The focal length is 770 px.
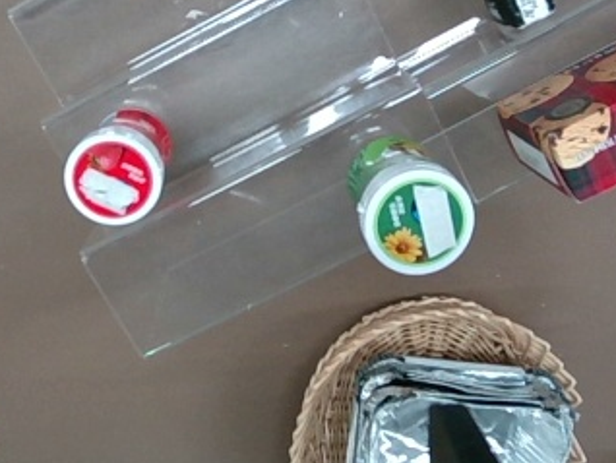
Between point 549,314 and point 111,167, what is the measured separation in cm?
40.8

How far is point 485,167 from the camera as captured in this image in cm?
51.3

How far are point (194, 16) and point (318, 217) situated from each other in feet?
0.577

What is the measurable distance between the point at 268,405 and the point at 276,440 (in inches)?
1.31

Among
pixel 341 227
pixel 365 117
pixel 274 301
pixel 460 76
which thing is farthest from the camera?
pixel 274 301

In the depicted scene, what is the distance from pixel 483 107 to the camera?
58.5 cm

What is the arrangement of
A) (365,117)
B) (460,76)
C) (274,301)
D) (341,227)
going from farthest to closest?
(274,301) → (460,76) → (341,227) → (365,117)

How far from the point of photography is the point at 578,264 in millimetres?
642

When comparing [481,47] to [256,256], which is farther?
[481,47]

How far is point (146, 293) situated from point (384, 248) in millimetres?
210

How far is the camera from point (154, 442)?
0.669 metres

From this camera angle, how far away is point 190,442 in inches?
26.47

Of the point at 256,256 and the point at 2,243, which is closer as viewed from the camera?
the point at 256,256

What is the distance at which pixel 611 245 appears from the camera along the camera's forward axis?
25.11 inches

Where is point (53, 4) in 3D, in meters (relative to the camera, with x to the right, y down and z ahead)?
(-0.186, -0.165, 0.538)

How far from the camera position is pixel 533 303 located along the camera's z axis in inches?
25.68

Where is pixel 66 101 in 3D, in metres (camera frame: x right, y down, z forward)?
(-0.182, -0.097, 0.564)

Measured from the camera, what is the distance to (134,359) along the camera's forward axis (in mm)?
641

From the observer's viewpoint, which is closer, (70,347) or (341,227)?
(341,227)

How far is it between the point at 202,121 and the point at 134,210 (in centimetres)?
17.8

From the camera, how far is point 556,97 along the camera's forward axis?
1.419 feet

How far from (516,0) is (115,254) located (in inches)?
12.32

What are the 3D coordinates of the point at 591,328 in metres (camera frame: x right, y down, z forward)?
(0.234, 0.078, 0.665)
